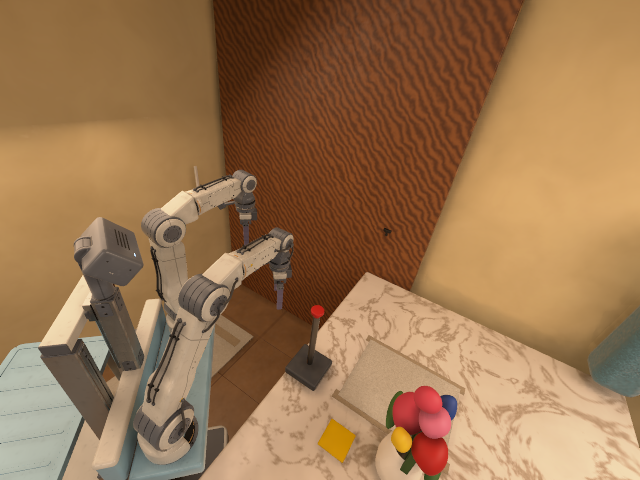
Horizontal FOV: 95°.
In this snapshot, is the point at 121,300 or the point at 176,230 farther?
the point at 176,230

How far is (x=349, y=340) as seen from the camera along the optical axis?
1.500 meters

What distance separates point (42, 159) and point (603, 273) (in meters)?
2.709

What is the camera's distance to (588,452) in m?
1.184

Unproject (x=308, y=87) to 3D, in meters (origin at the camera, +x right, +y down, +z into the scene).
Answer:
(-0.066, -0.873, 1.684)

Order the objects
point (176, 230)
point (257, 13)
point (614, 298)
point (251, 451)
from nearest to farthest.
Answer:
point (176, 230), point (251, 451), point (614, 298), point (257, 13)

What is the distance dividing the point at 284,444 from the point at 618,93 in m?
1.815

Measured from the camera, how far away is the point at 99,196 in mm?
1679

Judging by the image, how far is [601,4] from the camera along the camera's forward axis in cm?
103.9

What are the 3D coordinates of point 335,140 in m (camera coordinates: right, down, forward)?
(0.092, -0.588, 1.738)

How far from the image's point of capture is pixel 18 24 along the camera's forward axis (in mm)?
1180

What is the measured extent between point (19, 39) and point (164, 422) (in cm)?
159.6

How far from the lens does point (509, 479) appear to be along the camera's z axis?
3.533 ft

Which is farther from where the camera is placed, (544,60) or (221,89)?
(221,89)

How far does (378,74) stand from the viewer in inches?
57.41

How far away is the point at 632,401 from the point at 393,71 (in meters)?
2.120

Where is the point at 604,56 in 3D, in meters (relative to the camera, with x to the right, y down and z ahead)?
(1.052, -0.679, 1.088)

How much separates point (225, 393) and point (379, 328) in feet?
4.181

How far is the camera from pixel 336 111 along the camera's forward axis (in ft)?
5.437

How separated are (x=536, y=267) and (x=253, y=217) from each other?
1.455 meters

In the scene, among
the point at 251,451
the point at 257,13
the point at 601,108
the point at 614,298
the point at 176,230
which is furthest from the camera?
the point at 257,13

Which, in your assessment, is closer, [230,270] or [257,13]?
[230,270]

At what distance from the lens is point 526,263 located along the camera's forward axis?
5.054 ft
